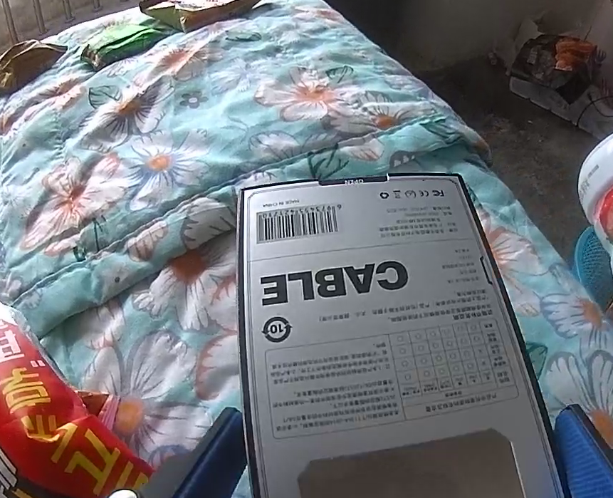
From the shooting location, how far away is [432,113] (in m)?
0.27

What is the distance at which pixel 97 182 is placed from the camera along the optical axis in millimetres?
234

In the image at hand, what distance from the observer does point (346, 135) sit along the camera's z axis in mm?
247

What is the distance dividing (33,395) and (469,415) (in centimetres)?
13.7

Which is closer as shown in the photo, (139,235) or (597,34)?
(139,235)

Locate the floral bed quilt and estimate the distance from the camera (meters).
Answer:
(131, 144), 0.249 meters

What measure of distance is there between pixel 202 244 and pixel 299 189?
0.09m

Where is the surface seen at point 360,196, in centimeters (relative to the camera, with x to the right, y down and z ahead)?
(1.7, -1.7, 14.3)

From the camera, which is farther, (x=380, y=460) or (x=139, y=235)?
(x=139, y=235)

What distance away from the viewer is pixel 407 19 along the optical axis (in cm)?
126.0

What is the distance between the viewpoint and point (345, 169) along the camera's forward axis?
0.772ft

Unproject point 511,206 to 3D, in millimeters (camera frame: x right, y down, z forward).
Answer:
(120, -28, 240)

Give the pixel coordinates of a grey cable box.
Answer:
(387, 401)

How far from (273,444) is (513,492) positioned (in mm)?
60

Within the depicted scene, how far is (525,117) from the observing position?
45.03 inches

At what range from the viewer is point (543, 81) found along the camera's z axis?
1052mm

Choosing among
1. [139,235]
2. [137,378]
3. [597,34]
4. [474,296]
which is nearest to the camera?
[474,296]

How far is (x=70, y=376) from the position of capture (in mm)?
177

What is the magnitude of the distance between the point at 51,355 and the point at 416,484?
0.18 metres
